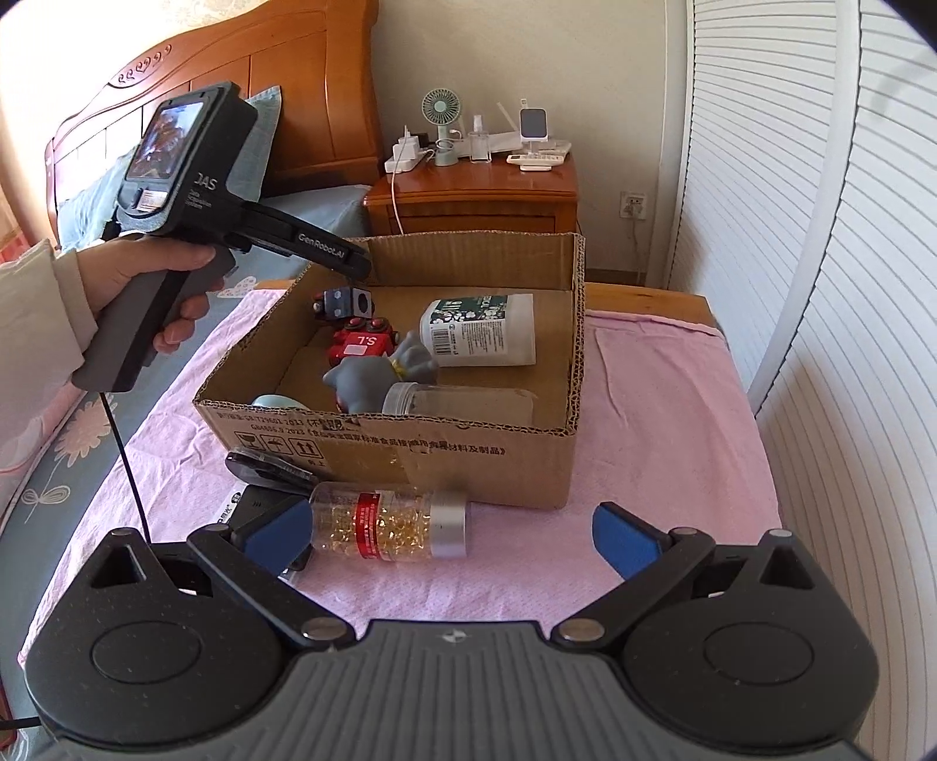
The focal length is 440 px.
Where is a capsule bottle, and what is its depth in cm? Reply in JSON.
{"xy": [390, 521], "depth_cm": 23.1}
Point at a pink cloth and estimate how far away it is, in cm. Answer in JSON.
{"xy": [674, 422], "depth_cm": 30.1}
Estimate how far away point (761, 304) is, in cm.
61.9
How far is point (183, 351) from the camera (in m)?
0.602
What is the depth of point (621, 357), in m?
0.358
